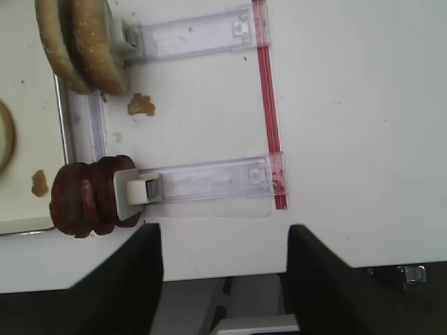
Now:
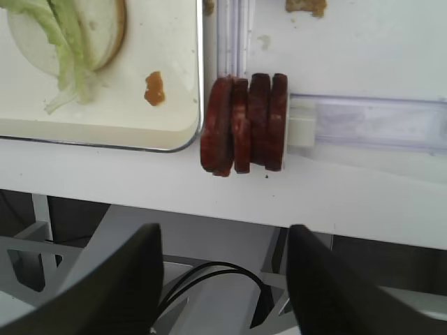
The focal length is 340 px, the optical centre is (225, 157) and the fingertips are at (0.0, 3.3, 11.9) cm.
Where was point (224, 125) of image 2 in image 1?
[73, 195]
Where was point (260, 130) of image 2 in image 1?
[102, 195]
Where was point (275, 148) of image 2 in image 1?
[113, 206]
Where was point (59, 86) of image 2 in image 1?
out of view
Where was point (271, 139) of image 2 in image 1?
[110, 200]
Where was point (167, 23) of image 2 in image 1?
[44, 134]
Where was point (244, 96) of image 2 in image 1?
[89, 173]
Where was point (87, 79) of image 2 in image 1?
out of view
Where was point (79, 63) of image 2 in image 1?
out of view
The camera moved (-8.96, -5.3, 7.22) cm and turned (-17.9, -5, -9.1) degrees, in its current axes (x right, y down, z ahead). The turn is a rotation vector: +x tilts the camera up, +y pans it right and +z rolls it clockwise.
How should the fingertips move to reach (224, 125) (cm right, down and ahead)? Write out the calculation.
In image 1: (73, 195)
Lens distortion: small
Without the rotation = (73, 195) rotated by (17.9, 5, 9.1) degrees = (109, 66)
Parallax in x = 109 − 224 = -115 px
Pixels from centre = 109 − 225 = -116 px
Depth = (focal length × move right − pixels from centre × move ahead) ÷ parallax = (340 × (-8.96) − (-116) × 7.22) ÷ (-115) = (-3046.4 − (-837.52)) ÷ (-115) = -2208.88 ÷ (-115) = 19.2 cm
Right of the camera = (x − centre x) × depth ÷ focal length = (224 − 225) × 19.2 ÷ 340 = -0.1 cm
Down from the camera = (y − centre y) × depth ÷ focal length = (125 − 157) × 19.2 ÷ 340 = -1.8 cm
Offset = (right, down, depth) − fingertips = (-0.1, -1.8, 19.2) − (0.0, 3.3, 11.9) = (-0.1, -5.1, 7.3) cm
Would the fingertips close on that exact spot? no
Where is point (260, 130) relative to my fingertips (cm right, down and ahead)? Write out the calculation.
In image 1: (102, 195)
Lens distortion: small
Without the rotation = (102, 195) rotated by (17.9, 5, 9.1) degrees = (136, 71)
Parallax in x = 136 − 260 = -124 px
Pixels from centre = 136 − 225 = -89 px
Depth = (focal length × move right − pixels from centre × move ahead) ÷ parallax = (340 × (-8.96) − (-89) × 7.22) ÷ (-124) = (-3046.4 − (-642.58)) ÷ (-124) = -2403.82 ÷ (-124) = 19.4 cm
Right of the camera = (x − centre x) × depth ÷ focal length = (260 − 225) × 19.4 ÷ 340 = 2.0 cm
Down from the camera = (y − centre y) × depth ÷ focal length = (130 − 157) × 19.4 ÷ 340 = -1.5 cm
Offset = (right, down, depth) − fingertips = (2.0, -1.5, 19.4) − (0.0, 3.3, 11.9) = (2.0, -4.8, 7.5) cm
Would the fingertips close on that exact spot? no
